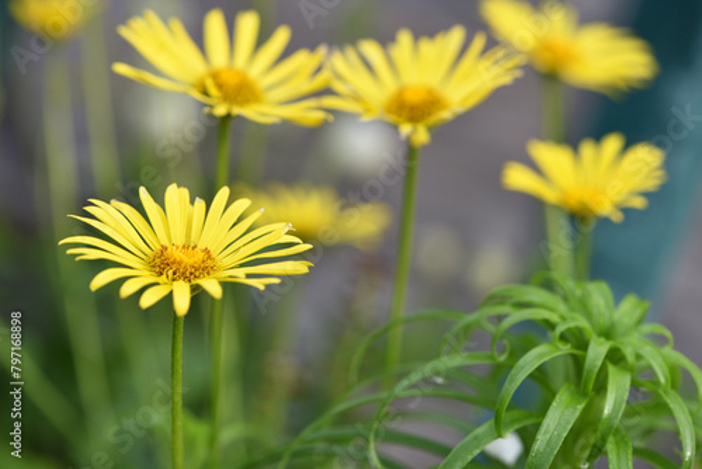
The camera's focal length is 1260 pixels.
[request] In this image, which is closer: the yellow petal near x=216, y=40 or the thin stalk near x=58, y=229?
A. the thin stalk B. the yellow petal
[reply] B
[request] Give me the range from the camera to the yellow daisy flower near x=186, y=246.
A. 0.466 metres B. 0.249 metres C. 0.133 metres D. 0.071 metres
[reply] B
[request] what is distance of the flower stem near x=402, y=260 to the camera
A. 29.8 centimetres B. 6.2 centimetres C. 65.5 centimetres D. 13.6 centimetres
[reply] A
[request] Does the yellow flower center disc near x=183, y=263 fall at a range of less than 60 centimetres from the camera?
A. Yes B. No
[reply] A
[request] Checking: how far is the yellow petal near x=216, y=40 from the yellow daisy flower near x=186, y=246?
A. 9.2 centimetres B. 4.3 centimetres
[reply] A
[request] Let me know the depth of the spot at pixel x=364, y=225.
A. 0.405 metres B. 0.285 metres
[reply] A
